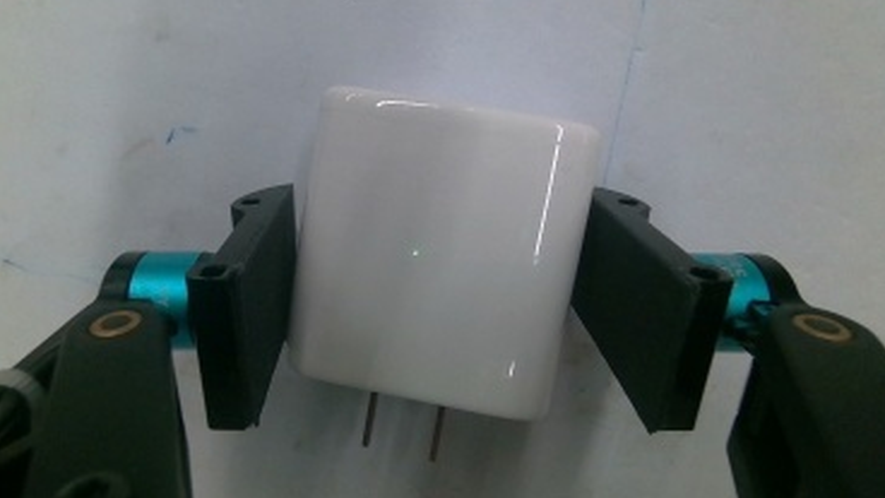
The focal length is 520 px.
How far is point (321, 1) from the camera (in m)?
0.109
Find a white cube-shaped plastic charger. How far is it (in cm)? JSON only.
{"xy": [446, 212], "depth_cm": 8.0}
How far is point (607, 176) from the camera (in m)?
0.106
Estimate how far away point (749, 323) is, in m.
0.071
